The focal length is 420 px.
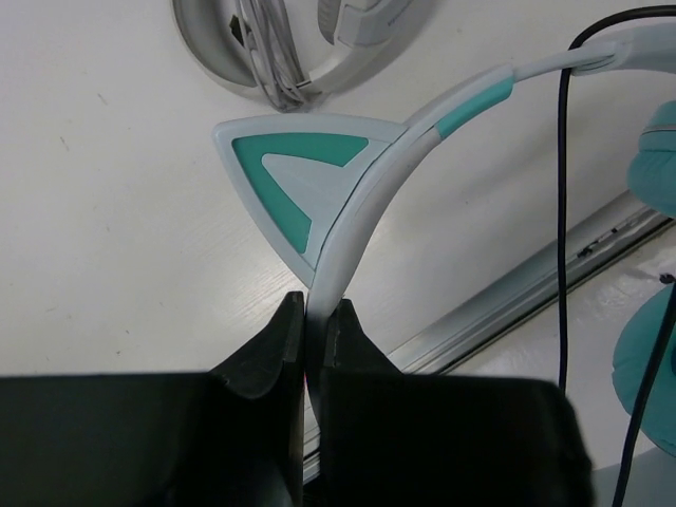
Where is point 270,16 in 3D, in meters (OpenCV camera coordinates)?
(-0.062, -0.223, 0.381)

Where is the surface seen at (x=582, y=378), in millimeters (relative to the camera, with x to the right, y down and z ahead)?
(212, 105, 356)

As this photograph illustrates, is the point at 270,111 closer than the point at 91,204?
Yes

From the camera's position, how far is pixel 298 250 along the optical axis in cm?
12.3

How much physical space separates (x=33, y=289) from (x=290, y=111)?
347 mm

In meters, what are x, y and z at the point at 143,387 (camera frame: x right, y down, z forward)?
(-0.016, 0.011, 0.034)

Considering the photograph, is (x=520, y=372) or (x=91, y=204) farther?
(x=91, y=204)

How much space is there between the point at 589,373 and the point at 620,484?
0.097 m

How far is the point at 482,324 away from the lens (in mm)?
374

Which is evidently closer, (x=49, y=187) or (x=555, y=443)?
(x=555, y=443)

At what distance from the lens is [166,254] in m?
0.422

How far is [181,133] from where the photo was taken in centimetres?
41.0

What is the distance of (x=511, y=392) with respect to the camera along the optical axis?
34 millimetres

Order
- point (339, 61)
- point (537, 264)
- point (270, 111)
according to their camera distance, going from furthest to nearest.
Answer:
point (270, 111) → point (537, 264) → point (339, 61)

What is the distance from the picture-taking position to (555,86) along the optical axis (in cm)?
34.9

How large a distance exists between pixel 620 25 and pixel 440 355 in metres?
0.316

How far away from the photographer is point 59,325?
44.9cm

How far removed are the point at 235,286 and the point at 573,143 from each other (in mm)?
333

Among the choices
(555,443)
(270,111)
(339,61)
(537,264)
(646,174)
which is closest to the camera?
(555,443)

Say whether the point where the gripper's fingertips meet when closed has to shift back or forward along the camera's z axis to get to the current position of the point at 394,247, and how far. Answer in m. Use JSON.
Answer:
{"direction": "forward", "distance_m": 0.232}

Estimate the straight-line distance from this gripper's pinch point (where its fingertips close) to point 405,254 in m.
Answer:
0.241

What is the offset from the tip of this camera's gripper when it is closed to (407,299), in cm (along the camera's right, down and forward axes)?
(7.0, 2.2, 23.4)

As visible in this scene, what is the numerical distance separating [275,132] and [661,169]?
0.119m

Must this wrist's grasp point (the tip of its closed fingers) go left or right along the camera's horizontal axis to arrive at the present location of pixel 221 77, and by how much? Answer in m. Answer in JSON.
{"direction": "left", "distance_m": 0.094}

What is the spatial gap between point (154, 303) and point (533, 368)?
0.371 meters

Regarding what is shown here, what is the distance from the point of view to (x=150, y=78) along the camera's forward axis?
1.351ft

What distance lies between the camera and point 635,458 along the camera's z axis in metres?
0.352
